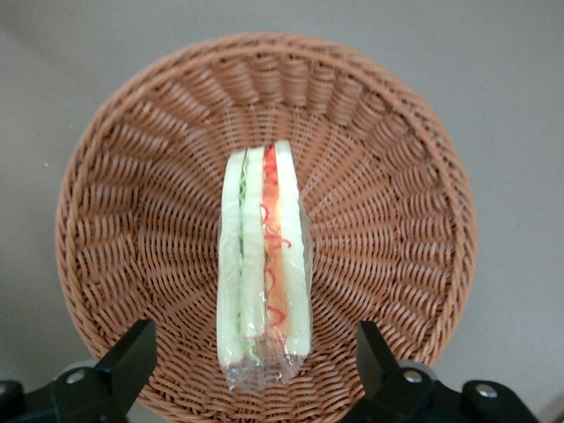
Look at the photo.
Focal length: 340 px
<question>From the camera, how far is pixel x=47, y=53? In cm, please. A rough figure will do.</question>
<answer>27 centimetres</answer>
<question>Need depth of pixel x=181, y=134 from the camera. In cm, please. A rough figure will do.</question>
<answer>27 centimetres</answer>
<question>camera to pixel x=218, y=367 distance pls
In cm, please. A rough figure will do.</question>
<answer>29 centimetres</answer>
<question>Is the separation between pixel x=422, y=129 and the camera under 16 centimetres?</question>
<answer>no</answer>
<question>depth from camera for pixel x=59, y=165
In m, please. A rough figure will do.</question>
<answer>0.28 metres</answer>
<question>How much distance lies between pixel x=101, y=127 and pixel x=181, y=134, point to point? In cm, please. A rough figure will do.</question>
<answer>6 centimetres</answer>
